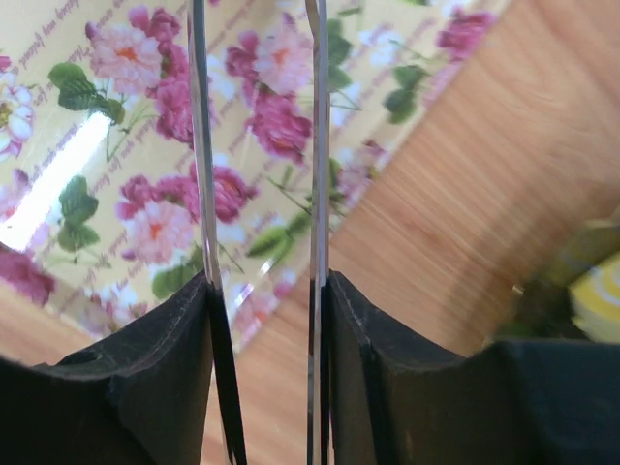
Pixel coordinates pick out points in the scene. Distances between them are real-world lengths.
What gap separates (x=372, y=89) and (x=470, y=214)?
97mm

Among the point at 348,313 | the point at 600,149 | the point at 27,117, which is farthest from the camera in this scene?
the point at 600,149

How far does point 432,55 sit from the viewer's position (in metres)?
0.233

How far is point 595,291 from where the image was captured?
0.880ft

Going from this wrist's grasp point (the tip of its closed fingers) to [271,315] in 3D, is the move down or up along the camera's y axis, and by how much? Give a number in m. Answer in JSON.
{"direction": "down", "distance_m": 0.029}

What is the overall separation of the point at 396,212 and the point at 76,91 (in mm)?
178

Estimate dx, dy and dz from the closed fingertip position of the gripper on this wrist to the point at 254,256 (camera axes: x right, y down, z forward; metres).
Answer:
(-0.009, -0.005, 0.073)

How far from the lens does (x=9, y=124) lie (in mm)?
176

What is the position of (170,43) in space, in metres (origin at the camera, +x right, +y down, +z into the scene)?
(-0.066, -0.090, 0.190)

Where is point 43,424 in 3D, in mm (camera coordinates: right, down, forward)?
(-28, 20, 41)

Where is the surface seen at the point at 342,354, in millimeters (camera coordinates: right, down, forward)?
(7, 28, 96)

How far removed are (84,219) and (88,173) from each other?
0.073 feet

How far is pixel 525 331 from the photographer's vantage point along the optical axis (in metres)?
0.269

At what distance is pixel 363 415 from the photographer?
76mm

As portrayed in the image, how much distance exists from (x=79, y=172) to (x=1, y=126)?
0.039 metres

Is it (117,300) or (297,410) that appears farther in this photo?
(297,410)

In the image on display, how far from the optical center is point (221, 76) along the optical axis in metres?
0.200

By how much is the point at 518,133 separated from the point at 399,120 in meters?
0.086

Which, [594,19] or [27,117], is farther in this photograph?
[594,19]

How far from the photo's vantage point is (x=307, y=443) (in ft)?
0.826

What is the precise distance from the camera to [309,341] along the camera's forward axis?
240 mm

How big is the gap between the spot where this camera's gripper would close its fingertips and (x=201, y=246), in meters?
0.073

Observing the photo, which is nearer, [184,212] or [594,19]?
[184,212]

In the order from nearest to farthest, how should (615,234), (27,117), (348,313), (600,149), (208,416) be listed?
(348,313) → (27,117) → (208,416) → (615,234) → (600,149)

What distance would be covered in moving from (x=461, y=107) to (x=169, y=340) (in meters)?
0.222

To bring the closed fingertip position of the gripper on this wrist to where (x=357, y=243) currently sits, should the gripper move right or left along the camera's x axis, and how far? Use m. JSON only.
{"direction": "right", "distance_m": 0.047}

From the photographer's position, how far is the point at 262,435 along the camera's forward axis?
0.242 meters
